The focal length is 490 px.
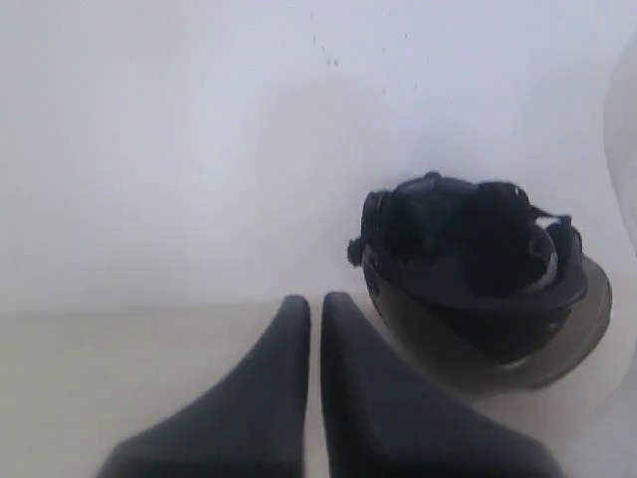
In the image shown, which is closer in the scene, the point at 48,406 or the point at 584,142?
the point at 48,406

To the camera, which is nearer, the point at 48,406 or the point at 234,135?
the point at 48,406

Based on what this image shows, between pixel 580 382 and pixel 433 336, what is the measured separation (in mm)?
194

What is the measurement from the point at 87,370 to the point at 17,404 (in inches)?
2.86

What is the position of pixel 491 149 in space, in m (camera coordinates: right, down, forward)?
(0.235, -0.089, 0.663)

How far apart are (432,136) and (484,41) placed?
132 mm

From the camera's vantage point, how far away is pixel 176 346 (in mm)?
599

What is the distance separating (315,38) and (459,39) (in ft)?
0.60

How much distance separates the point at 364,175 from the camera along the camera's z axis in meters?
0.67

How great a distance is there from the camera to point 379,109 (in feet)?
2.10

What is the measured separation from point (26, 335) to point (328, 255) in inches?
16.05

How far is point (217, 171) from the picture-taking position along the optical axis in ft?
2.14

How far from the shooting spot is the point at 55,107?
2.027ft

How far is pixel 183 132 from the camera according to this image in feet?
2.08

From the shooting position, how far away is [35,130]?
624 mm

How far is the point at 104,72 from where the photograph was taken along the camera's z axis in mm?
611

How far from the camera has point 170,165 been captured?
0.65 meters

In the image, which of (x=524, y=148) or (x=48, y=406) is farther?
(x=524, y=148)

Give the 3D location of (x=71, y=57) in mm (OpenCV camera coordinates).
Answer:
(-300, -194, 604)

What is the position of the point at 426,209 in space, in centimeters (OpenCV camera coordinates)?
(13.9, -0.8, 62.4)

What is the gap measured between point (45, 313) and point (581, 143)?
0.77 m
